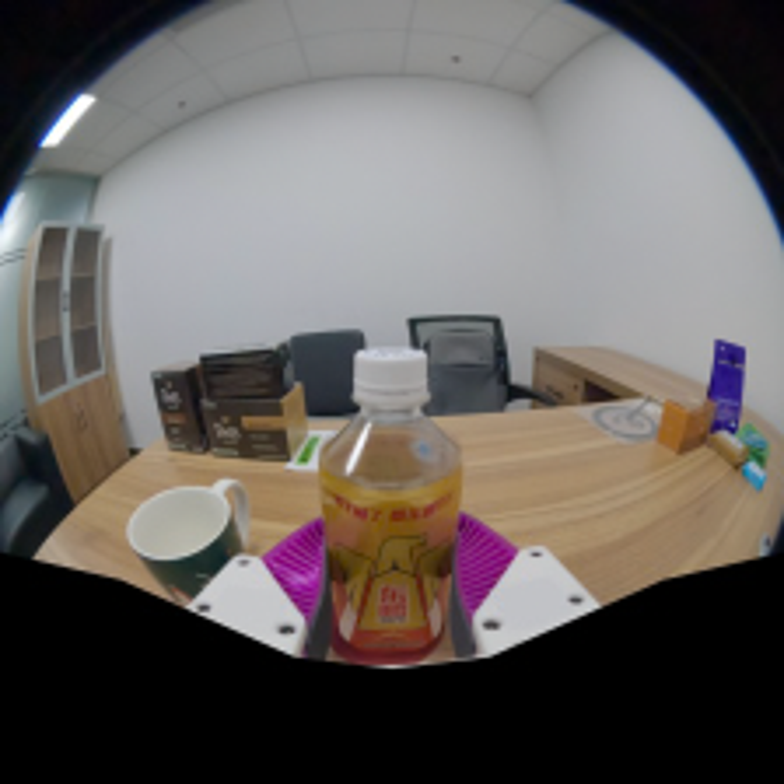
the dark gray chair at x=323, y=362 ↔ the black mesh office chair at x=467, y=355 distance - 62.5 centimeters
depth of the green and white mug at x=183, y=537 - 18.3 centimeters
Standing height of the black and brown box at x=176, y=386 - 14.7 centimeters
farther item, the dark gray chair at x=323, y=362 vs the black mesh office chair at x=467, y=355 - the dark gray chair
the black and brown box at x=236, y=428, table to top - 9.0 centimeters
